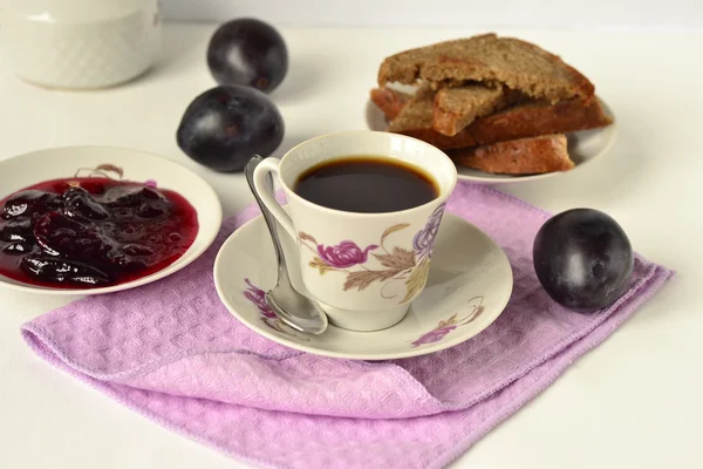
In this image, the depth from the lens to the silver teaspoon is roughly 62 centimetres.
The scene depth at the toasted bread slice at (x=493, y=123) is 73 centimetres.
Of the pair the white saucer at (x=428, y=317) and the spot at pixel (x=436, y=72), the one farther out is the spot at pixel (x=436, y=72).
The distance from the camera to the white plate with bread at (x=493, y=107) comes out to 74 centimetres.
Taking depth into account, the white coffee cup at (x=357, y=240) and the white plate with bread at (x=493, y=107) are 20 centimetres apart.
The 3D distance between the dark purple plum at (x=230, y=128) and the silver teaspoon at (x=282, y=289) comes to 14 centimetres.
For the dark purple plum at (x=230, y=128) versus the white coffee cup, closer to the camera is the white coffee cup.
